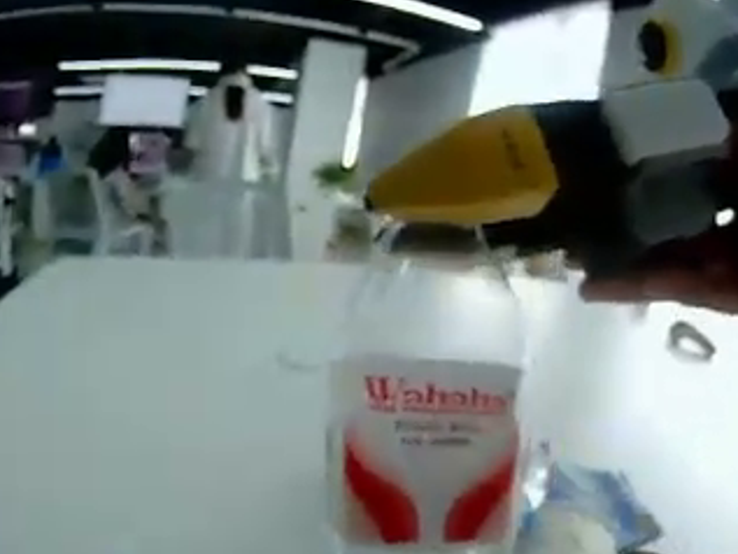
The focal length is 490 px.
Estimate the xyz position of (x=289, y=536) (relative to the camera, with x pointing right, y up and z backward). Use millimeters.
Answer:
(-53, -161, -278)

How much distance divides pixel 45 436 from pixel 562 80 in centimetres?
395.2

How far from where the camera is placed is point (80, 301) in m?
0.68

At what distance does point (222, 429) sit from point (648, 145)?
1.263 feet

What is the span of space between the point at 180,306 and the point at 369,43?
5.85m

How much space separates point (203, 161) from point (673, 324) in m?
2.42

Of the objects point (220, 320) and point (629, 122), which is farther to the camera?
point (220, 320)

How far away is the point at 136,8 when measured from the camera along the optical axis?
4246mm

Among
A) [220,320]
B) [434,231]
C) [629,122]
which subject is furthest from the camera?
[220,320]

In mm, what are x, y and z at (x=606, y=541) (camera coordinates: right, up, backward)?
(127, -138, -214)

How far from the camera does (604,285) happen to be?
0.518 feet

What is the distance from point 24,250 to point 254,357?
12.233 ft

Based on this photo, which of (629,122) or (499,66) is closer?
(629,122)

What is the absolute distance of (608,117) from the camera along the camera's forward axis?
11.1cm

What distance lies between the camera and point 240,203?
167.4cm

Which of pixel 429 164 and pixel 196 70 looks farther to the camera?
pixel 196 70

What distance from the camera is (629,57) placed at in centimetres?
280.6

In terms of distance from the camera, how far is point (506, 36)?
414.5 cm

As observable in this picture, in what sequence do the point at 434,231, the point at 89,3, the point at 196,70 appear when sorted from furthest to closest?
the point at 196,70 > the point at 89,3 > the point at 434,231

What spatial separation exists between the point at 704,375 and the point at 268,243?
56.12 inches

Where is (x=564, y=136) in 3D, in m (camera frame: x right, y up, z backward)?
(0.047, 0.037, -0.113)

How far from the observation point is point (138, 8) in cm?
426.0

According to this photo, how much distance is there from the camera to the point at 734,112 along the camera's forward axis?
0.11m
